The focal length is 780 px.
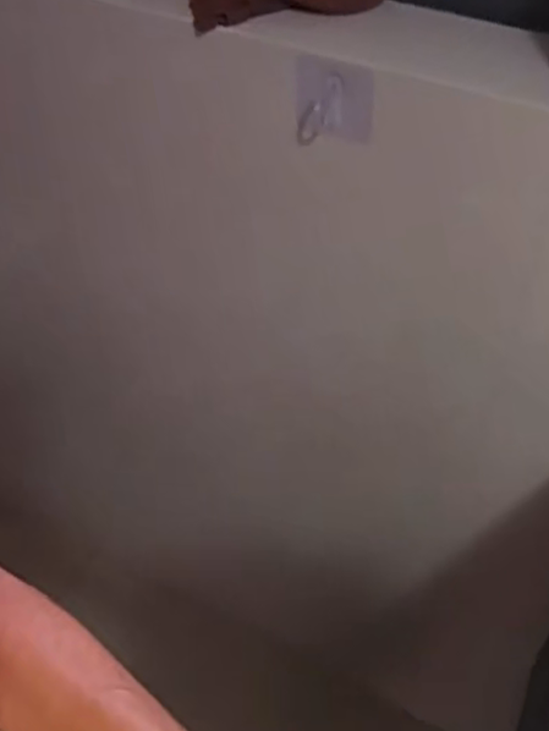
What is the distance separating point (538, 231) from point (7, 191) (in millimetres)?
691

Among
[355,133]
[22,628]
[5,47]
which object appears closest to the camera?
[22,628]

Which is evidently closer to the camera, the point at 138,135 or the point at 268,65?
the point at 268,65

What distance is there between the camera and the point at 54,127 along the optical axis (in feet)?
2.837

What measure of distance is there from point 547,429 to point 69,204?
2.047ft

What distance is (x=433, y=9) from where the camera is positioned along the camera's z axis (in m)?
0.634

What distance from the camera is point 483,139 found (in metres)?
0.565

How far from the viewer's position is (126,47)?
0.688 m

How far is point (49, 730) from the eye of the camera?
0.344m

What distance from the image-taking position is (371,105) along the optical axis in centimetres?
58.2

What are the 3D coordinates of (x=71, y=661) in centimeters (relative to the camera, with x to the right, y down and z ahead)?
(-8.9, 13.0, 35.8)

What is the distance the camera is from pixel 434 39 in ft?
1.979

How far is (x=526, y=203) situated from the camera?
0.603 m

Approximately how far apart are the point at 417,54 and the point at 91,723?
1.637ft

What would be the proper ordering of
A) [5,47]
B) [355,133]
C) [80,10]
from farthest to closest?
[5,47], [80,10], [355,133]

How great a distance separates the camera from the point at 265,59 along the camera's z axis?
0.598m

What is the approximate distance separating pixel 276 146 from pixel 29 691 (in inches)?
18.93

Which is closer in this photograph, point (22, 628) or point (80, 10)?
point (22, 628)

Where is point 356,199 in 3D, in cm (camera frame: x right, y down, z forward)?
(7.2, -14.5, 67.0)

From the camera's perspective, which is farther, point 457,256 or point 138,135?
point 138,135

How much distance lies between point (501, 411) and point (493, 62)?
1.164 ft

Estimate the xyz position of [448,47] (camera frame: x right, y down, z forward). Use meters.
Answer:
(0.135, -0.249, 0.586)

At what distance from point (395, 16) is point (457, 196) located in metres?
0.163
